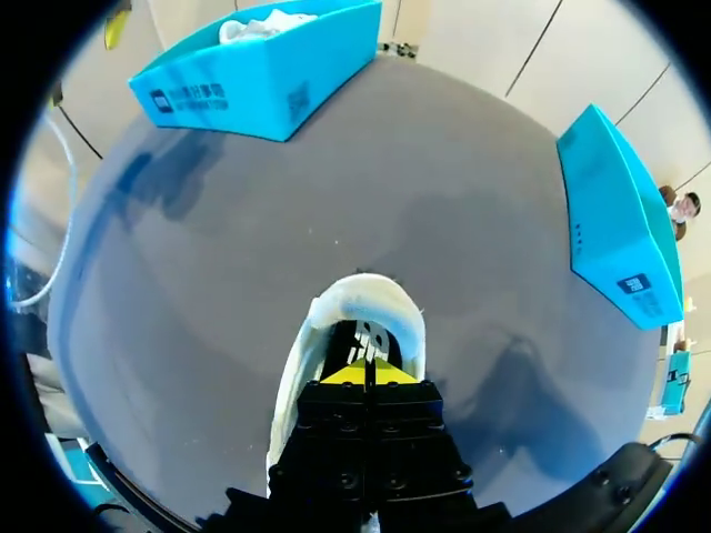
Is the separation between the spot at x=536, y=149 and the camera under 0.66 m?
Answer: yep
Is the separation between the spot at x=484, y=183 and the camera under 0.6 m?
Answer: yep
Is the separation between the spot at x=517, y=290 and the camera under 0.4 m?
Answer: yep
